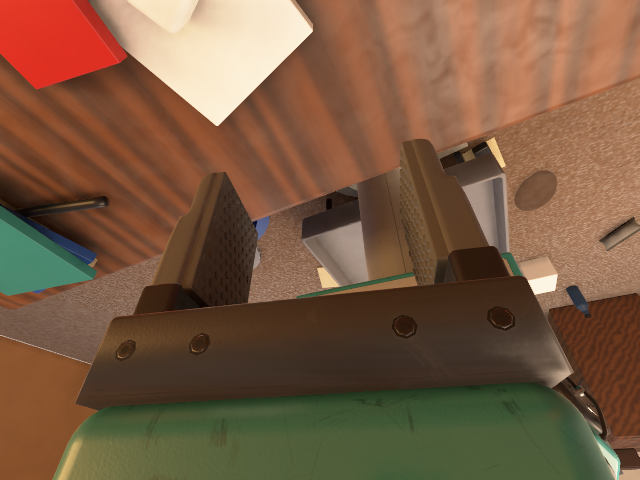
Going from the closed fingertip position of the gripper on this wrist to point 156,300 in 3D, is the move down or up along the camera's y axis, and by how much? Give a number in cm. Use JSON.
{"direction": "down", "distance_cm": 3.5}

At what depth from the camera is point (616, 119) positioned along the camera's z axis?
121.4 centimetres

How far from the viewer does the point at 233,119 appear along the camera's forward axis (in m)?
0.38

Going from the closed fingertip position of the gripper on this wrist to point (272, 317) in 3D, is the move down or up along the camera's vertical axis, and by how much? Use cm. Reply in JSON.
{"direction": "down", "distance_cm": 3.6}

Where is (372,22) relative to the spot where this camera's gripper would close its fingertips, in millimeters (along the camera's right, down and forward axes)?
(51, -190, 172)

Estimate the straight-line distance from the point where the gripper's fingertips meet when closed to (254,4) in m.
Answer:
0.24

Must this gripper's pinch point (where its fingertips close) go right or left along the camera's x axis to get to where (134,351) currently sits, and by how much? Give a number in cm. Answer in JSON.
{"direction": "left", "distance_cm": 4.1}

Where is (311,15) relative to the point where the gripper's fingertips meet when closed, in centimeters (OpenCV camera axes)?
(-0.8, -19.3, 16.7)

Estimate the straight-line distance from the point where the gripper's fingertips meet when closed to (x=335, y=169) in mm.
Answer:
316

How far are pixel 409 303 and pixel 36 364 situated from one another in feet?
13.38

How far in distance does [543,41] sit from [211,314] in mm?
409

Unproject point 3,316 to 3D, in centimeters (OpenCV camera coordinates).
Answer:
(-250.0, 60.4, 248.2)

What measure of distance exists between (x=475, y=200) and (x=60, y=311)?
2.95 meters

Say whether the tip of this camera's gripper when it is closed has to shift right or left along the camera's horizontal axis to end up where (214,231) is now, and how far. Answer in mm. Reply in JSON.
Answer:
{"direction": "left", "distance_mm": 35}

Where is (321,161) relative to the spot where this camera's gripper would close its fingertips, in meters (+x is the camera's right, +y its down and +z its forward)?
(0.002, -0.087, 0.295)

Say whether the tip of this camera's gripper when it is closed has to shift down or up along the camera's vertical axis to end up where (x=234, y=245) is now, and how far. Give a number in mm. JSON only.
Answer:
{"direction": "down", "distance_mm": 21}

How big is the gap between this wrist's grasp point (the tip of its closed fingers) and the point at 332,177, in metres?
0.32

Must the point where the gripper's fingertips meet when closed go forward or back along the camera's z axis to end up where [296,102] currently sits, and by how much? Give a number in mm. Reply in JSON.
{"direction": "forward", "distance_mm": 232}

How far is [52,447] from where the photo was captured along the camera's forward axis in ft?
9.39

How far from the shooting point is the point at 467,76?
34.0 cm
